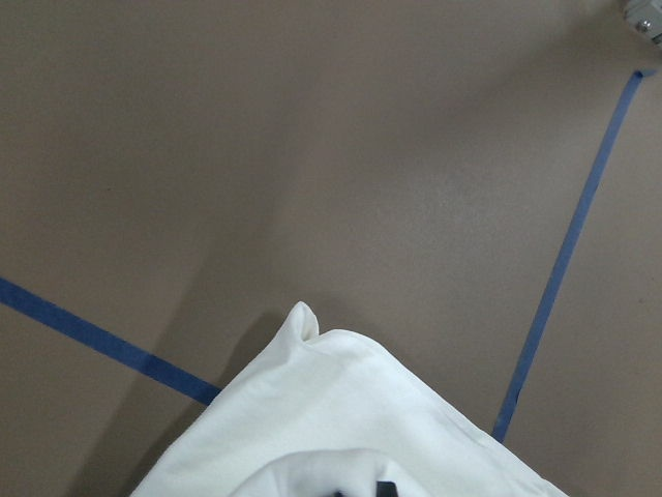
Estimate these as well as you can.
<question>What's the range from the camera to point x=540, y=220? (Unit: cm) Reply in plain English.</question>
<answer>Around 32.3 cm.</answer>
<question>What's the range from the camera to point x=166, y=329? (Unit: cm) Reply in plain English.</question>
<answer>Around 24.1 cm.</answer>
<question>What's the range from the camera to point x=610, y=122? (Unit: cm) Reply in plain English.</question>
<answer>Around 35.4 cm.</answer>
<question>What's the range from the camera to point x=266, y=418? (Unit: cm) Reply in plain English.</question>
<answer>Around 24.0 cm.</answer>
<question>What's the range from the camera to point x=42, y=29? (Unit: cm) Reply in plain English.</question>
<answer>Around 23.9 cm.</answer>
